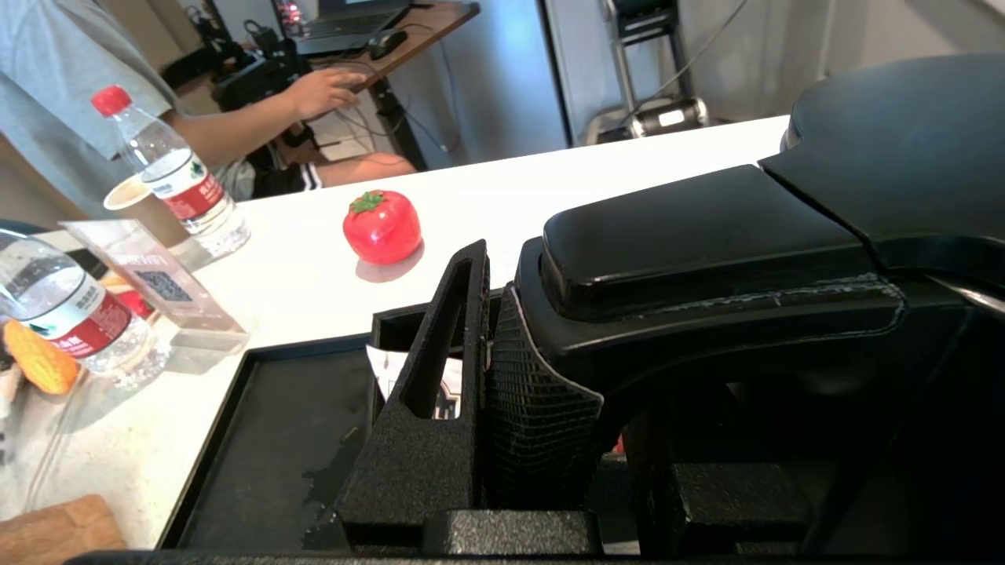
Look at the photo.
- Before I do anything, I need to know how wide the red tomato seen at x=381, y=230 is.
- 2.8 inches
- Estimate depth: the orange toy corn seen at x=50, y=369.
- 20.6 inches
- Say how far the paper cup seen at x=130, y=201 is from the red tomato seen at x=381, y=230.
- 13.8 inches
